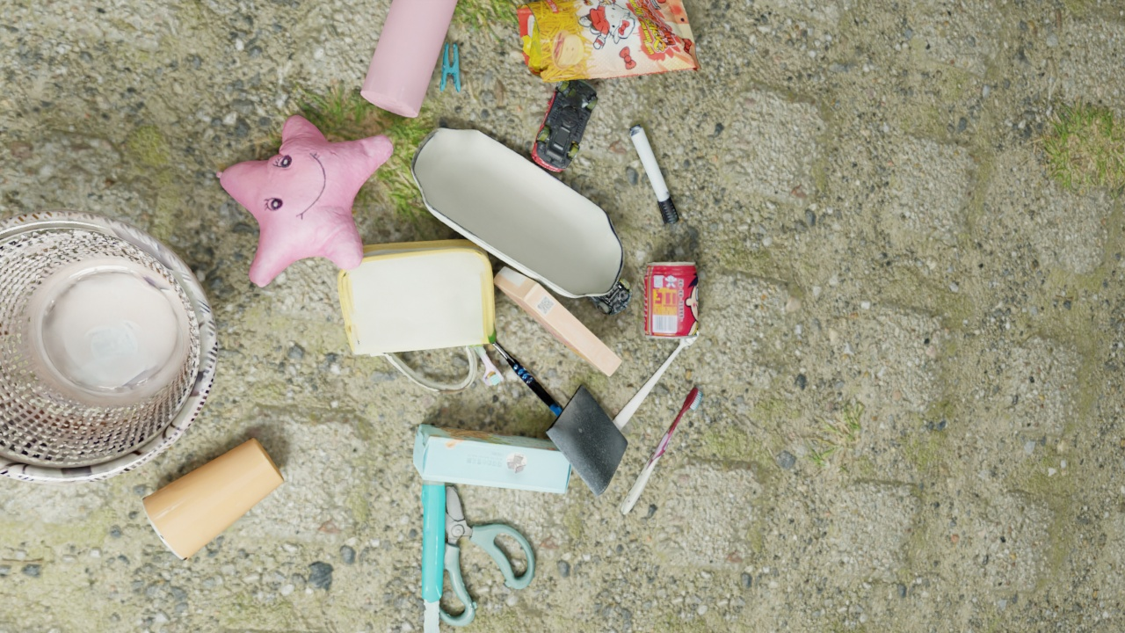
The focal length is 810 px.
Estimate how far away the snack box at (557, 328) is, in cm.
92.2
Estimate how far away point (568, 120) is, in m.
0.927
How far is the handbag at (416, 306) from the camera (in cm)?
90.3
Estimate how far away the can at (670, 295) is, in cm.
99.8
